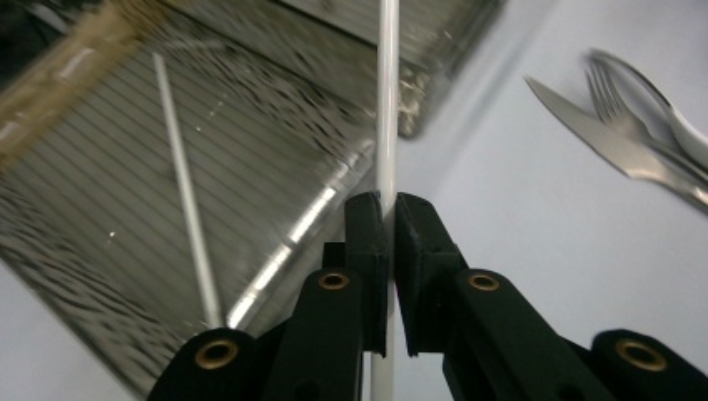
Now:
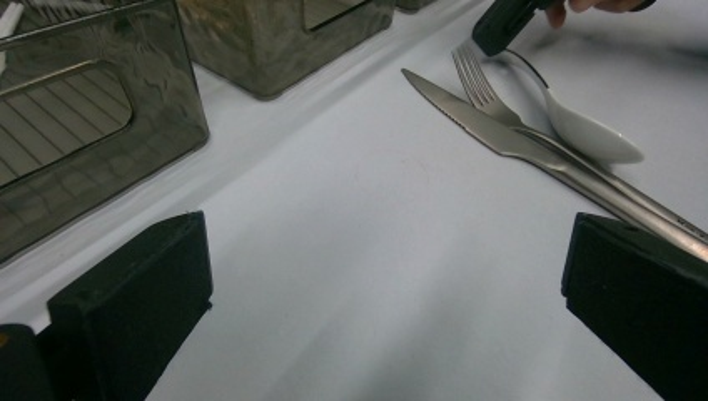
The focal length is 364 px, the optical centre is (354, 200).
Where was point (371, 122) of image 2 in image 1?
[509, 153]
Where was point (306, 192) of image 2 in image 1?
[471, 237]
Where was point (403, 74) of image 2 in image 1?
[527, 83]
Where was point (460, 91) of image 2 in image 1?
[585, 100]
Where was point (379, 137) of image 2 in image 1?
[520, 170]
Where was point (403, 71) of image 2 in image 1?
[526, 79]
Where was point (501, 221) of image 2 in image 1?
[632, 248]
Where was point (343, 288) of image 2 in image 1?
hidden
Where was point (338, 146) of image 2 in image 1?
[486, 185]
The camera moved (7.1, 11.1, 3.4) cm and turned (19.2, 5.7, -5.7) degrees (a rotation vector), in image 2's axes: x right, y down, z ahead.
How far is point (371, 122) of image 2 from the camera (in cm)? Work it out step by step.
Same point in image 1: (509, 153)
Lens distortion: small
With the camera's turn undone = (509, 153) rotated by (-19.2, -5.7, 5.7) degrees = (468, 289)
Parallax in y = 289 − 122 = 167 px
Pixels from centre = 289 − 200 = 89 px
Depth = (focal length × move down − pixels from centre × move ahead) ÷ parallax = (364 × 11.1 − 89 × 3.4) ÷ 167 = (4040.4 − 302.6) ÷ 167 = 3737.8 ÷ 167 = 22.4 cm
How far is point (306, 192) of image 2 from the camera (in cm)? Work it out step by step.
Same point in image 1: (471, 237)
Lens distortion: small
With the camera's turn undone = (471, 237) rotated by (-19.2, -5.7, 5.7) degrees = (431, 378)
Parallax in y = 378 − 192 = 186 px
Pixels from centre = 378 − 200 = 178 px
Depth = (focal length × move down − pixels from centre × move ahead) ÷ parallax = (364 × 11.1 − 178 × 3.4) ÷ 186 = (4040.4 − 605.2) ÷ 186 = 3435.2 ÷ 186 = 18.5 cm
